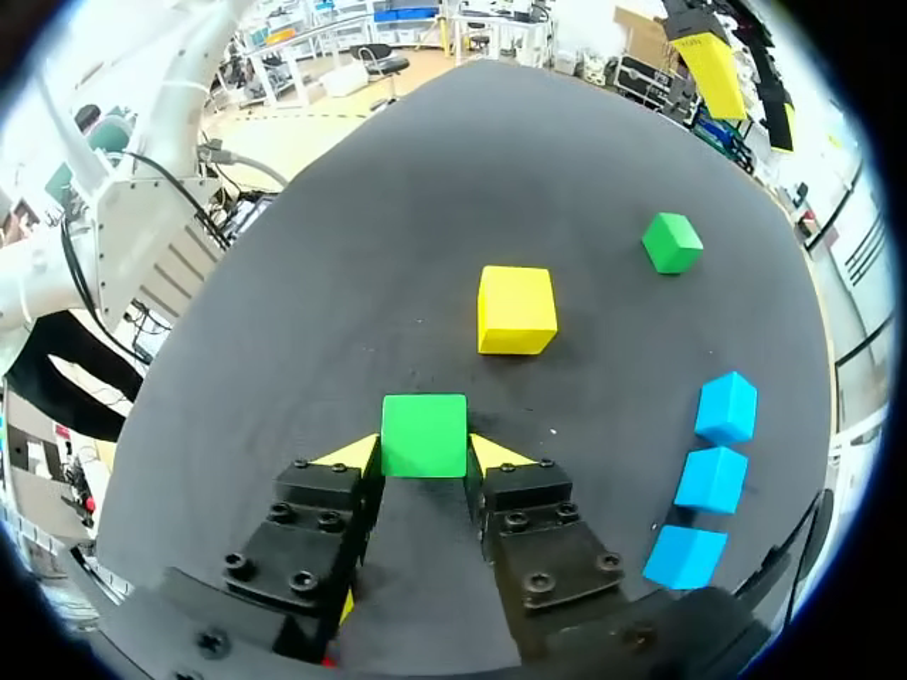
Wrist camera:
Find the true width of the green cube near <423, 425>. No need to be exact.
Approx. 3 cm.
